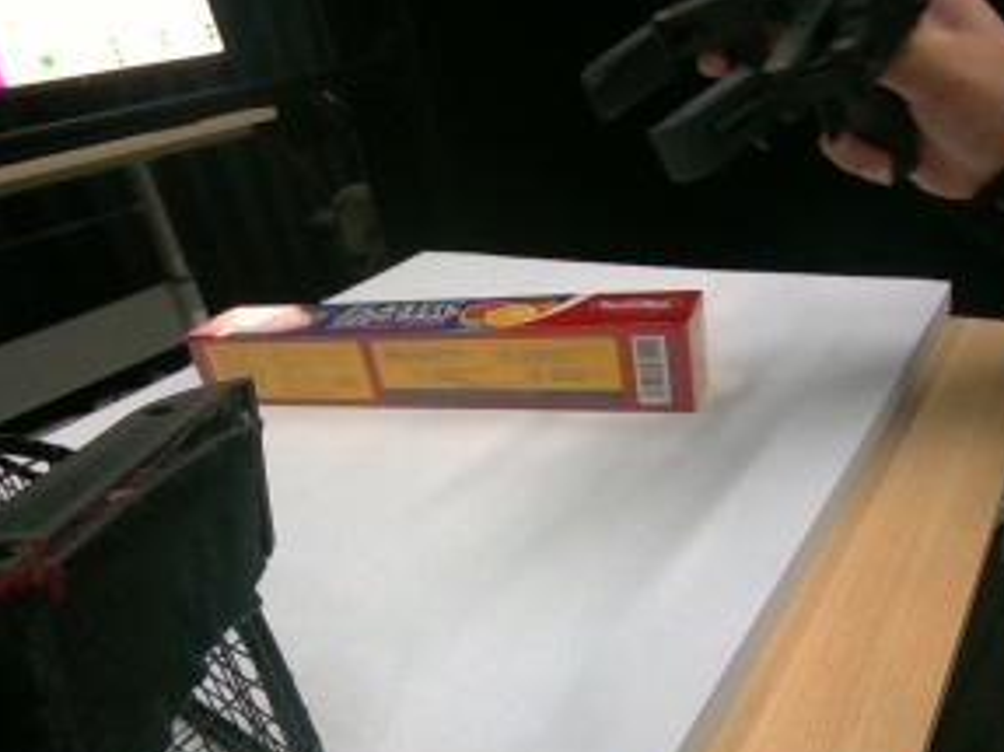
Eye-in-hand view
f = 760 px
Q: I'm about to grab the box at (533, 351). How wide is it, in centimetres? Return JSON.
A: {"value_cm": 7}
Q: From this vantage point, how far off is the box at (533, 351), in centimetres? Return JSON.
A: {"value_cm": 43}
